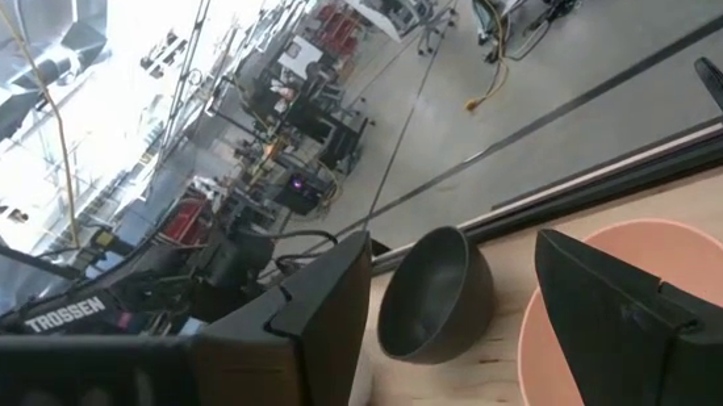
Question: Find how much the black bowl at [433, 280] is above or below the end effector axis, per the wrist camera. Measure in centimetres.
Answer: 24.8 down

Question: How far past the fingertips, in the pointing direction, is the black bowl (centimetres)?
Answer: 34.0

